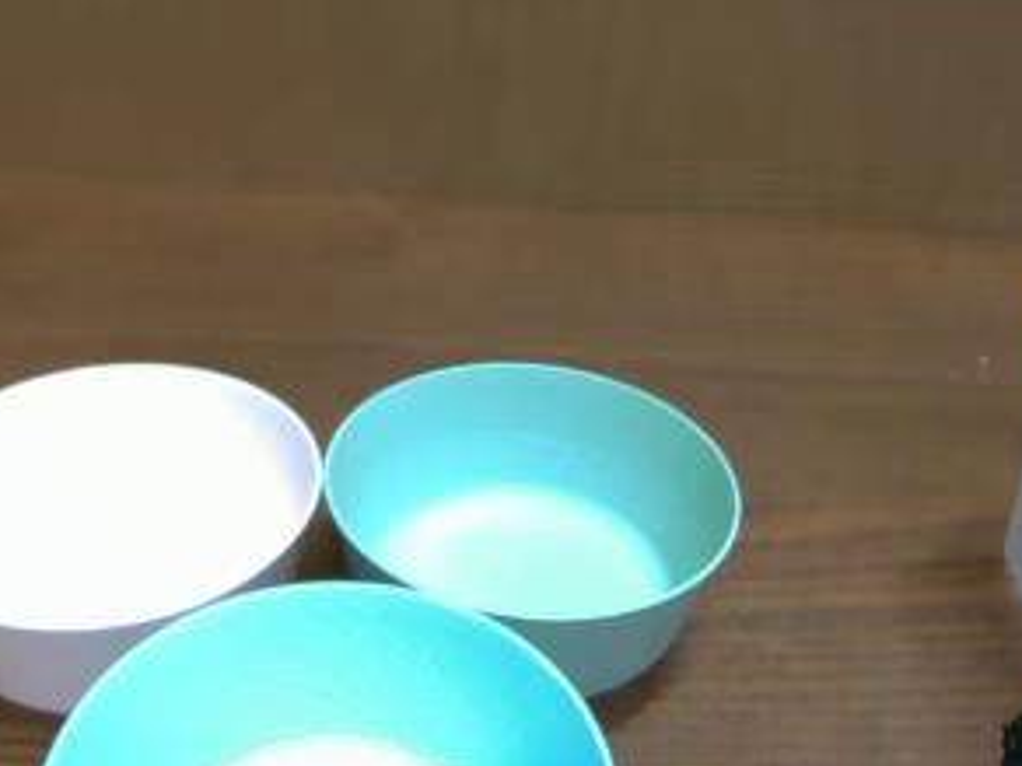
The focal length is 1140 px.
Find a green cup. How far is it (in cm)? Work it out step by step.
Pixel: (533, 494)
Edge pixels: (358, 407), (699, 586)
Size in the image = sqrt((699 - 358)^2 + (586 - 407)^2) = 385 px
Actual size ≈ 11.8 cm
Depth = focal length * actual size / size in the image = 1140 * 11.8 / 385 = 34.9 cm
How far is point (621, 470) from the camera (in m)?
0.376
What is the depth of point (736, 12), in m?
0.562
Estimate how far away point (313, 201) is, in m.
0.610
